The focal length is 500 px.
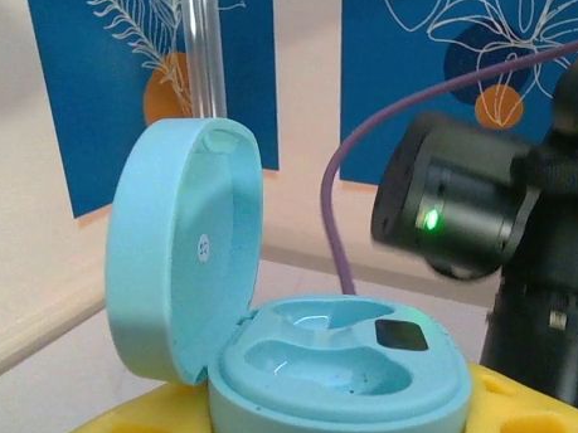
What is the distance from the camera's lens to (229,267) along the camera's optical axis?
0.324 feet

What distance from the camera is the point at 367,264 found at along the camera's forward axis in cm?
81.4

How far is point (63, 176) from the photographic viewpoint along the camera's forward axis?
644 millimetres

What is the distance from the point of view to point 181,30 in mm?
784

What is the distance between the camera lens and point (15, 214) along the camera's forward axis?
0.597 metres

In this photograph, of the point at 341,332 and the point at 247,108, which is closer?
the point at 341,332

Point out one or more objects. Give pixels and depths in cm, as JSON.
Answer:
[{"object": "teal charging case", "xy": [340, 422], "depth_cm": 5.7}]

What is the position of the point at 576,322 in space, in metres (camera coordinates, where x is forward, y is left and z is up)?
(0.213, -0.130, -0.048)

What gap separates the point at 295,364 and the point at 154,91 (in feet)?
2.423

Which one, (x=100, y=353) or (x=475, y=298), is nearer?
(x=100, y=353)

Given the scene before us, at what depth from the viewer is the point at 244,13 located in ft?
2.511

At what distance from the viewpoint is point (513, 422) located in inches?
2.55

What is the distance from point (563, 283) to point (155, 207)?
0.215 meters

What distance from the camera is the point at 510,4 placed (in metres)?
0.581

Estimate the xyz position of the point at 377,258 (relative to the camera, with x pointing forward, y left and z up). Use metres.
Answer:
(0.801, -0.144, -0.069)

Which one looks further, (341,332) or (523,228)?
(523,228)

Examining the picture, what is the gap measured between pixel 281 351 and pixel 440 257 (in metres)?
0.163

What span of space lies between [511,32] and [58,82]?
21.97 inches
